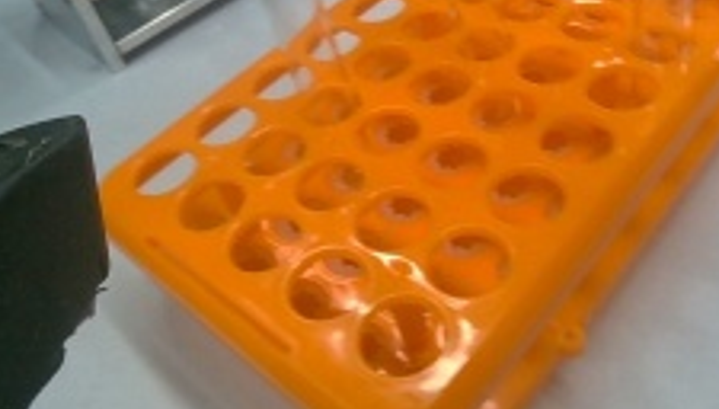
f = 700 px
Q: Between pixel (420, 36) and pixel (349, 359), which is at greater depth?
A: Pixel (420, 36).
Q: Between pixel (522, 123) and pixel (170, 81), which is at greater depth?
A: Pixel (170, 81).
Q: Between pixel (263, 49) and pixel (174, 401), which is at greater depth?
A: Pixel (263, 49).
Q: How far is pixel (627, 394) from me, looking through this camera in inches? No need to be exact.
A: About 7 inches.
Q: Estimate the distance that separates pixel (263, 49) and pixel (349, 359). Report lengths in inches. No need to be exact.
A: About 8 inches.
